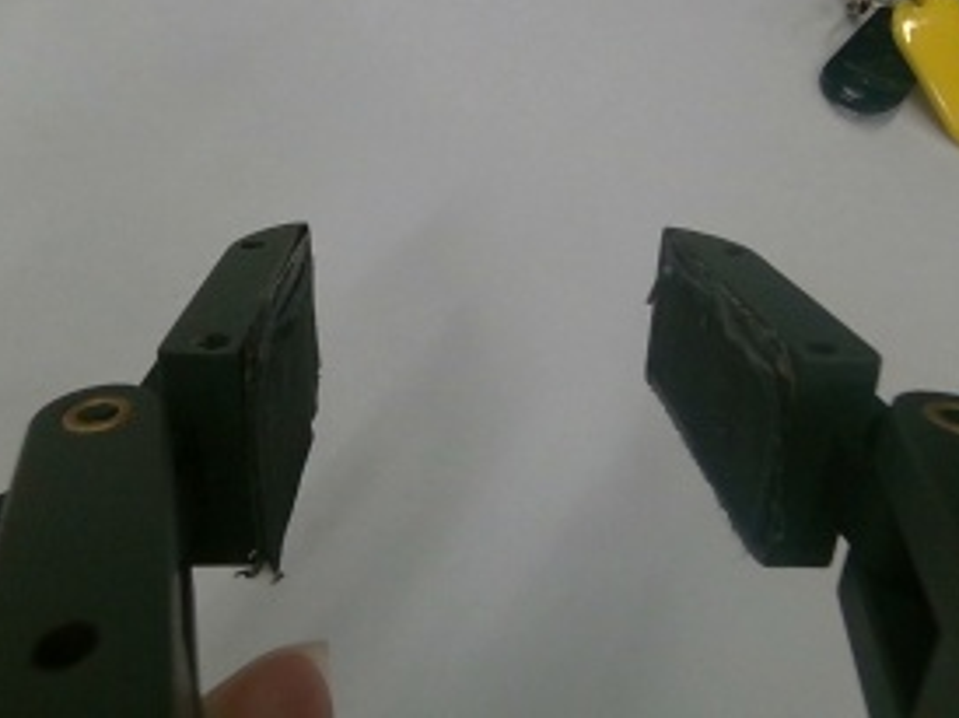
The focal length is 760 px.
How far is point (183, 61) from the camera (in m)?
0.181
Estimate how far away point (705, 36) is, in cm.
20.5
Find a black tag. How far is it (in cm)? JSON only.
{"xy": [866, 78], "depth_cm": 19.9}
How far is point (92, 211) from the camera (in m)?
0.163
